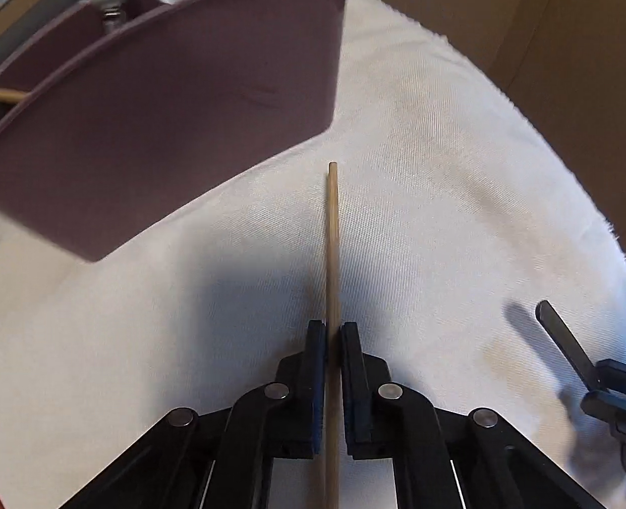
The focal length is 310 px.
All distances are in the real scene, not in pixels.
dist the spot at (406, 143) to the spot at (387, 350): 0.11 meters.
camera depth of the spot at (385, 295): 0.14 meters.
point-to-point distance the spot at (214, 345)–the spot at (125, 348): 0.05 meters.
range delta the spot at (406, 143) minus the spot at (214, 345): 0.03 meters.
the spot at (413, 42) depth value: 0.19 meters.
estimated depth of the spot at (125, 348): 0.13 meters.
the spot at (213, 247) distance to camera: 0.15 meters.
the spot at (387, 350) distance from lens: 0.13 meters.
